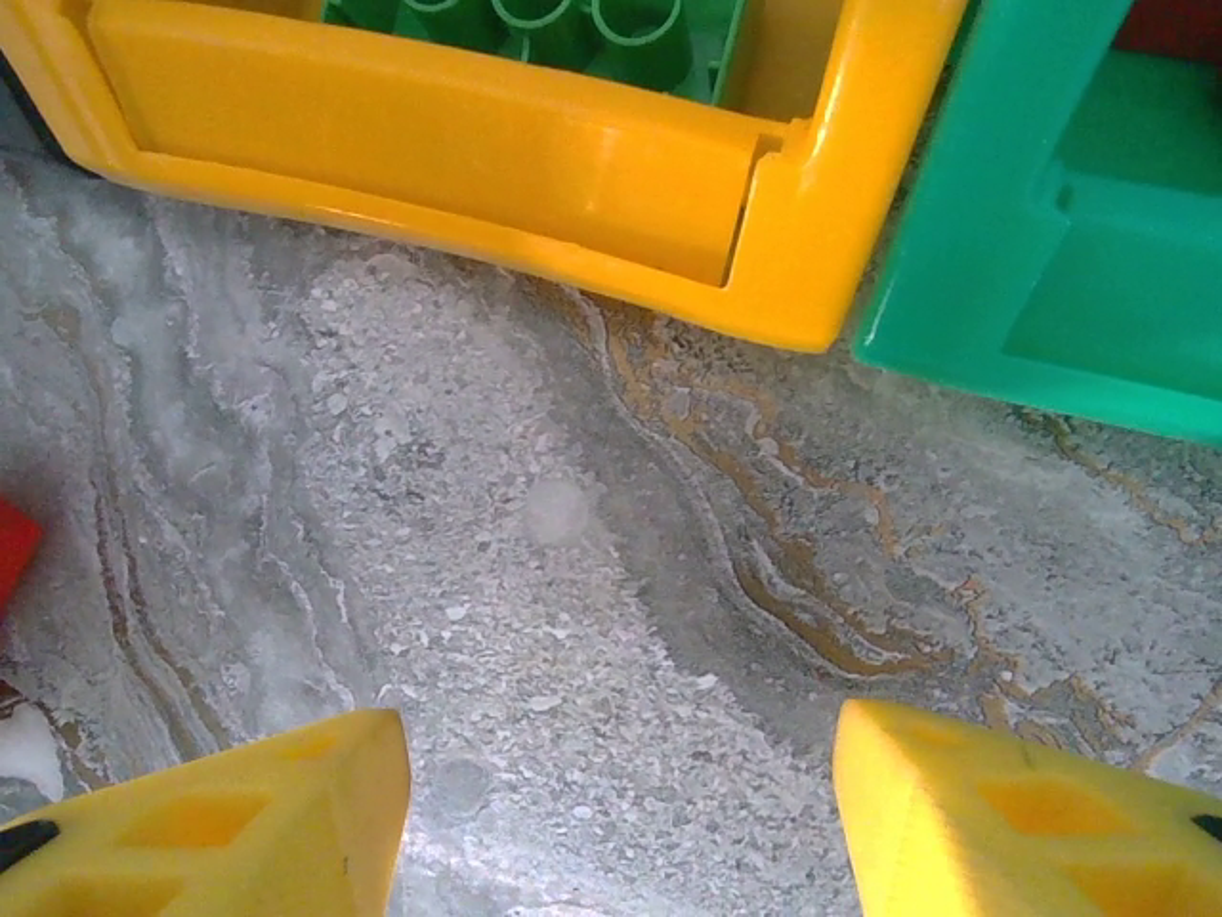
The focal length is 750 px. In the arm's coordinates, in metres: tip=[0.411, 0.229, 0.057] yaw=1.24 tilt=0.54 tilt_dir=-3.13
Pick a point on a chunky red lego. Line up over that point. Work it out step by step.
Chunky red lego: pixel (20, 533)
Spot straight below the gripper: (663, 674)
Offset right in the image ≈ -0.134 m
Offset up in the image ≈ 0.027 m
Image right, in the arm's axes = (cos(yaw), sin(yaw)) = (cos(1.24), sin(1.24)) = (0.325, 0.946)
Image up, in the arm's axes = (-sin(yaw), cos(yaw)) = (-0.946, 0.325)
Move = offset right × image right + offset up × image up = -0.134 × (0.325, 0.946) + 0.027 × (-0.946, 0.325) = (-0.069, -0.118) m
Goal = tip + move = (0.411, 0.229) + (-0.069, -0.118) = (0.342, 0.111) m
Length of the move = √((-0.069)² + (-0.118)²) = 0.137 m
Lined up to begin with (within 0.02 m)? 0.137 ≥ 0.02, so no
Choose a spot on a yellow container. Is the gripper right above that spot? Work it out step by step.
Yellow container: pixel (732, 218)
Spot straight below the gripper: (663, 674)
Offset right in the image ≈ 0.016 m
Offset up in the image ≈ 0.062 m
Image right, in the arm's axes = (cos(yaw), sin(yaw)) = (cos(1.24), sin(1.24)) = (0.325, 0.946)
Image up, in the arm's axes = (-sin(yaw), cos(yaw)) = (-0.946, 0.325)
Move = offset right × image right + offset up × image up = 0.016 × (0.325, 0.946) + 0.062 × (-0.946, 0.325) = (-0.053, 0.035) m
Goal = tip + move = (0.411, 0.229) + (-0.053, 0.035) = (0.358, 0.264) m
Length of the move = √((-0.053)² + 0.035²) = 0.064 m
Lined up (within 0.02 m)? 0.064 ≥ 0.02, so no
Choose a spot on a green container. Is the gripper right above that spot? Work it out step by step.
Green container: pixel (1051, 277)
Spot straight below the gripper: (663, 674)
Offset right in the image ≈ 0.049 m
Offset up in the image ≈ 0.053 m
Image right, in the arm's axes = (cos(yaw), sin(yaw)) = (cos(1.24), sin(1.24)) = (0.325, 0.946)
Image up, in the arm's axes = (-sin(yaw), cos(yaw)) = (-0.946, 0.325)
Move = offset right × image right + offset up × image up = 0.049 × (0.325, 0.946) + 0.053 × (-0.946, 0.325) = (-0.034, 0.064) m
Goal = tip + move = (0.411, 0.229) + (-0.034, 0.064) = (0.377, 0.293) m
Length of the move = √((-0.034)² + 0.064²) = 0.072 m
Lined up (within 0.02 m)? 0.072 ≥ 0.02, so no
